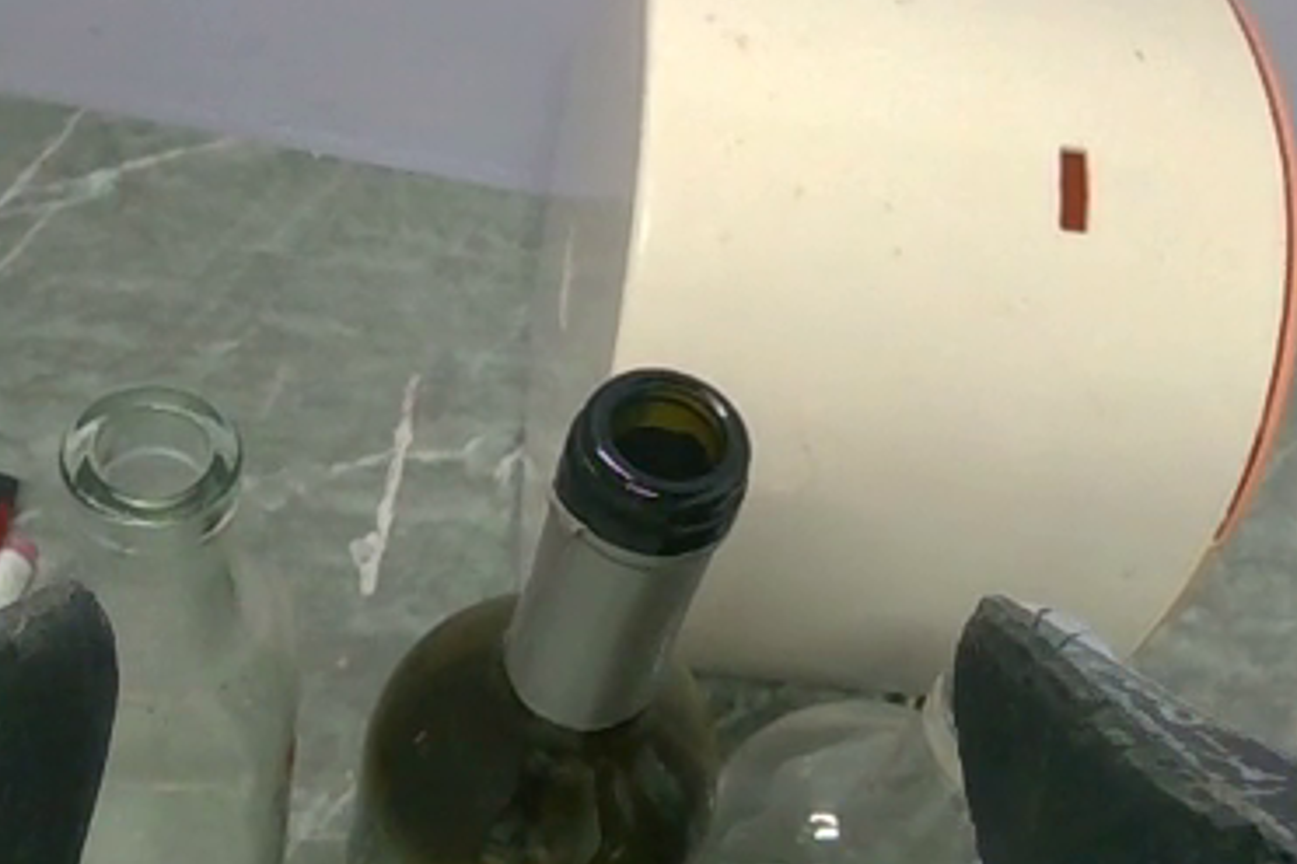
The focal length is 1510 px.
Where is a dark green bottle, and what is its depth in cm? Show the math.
Location: (536, 767)
Endpoints: (396, 666), (694, 842)
Apparent span = √((694 − 396)² + (842 − 666)²) = 346 px
Real span ≈ 7.0 cm
Distance from the camera = focal length × real span / apparent span = 1510 × 7.0 / 346 = 30.5 cm
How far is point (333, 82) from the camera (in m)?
0.652
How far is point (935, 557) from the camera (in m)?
0.393
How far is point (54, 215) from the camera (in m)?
0.618
